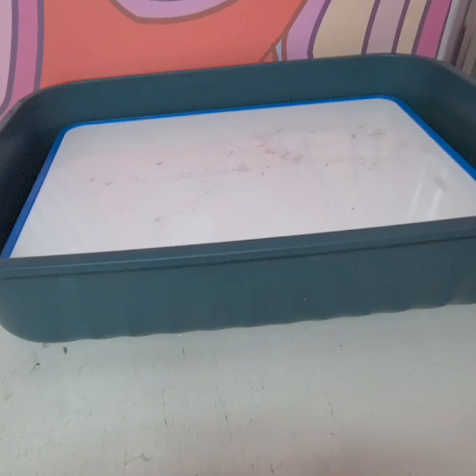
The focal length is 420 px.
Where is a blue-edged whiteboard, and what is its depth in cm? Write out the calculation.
Position in the image: (278, 171)
Endpoints: (30, 194), (458, 154)
Size in the image = sqrt((458 - 30)^2 + (194 - 154)^2) = 430 px
Actual size: about 30.4 cm
Depth = focal length * actual size / size in the image = 420 * 30.4 / 430 = 29.7 cm
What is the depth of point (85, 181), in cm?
30.5
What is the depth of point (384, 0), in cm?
36.6
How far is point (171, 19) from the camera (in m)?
0.355
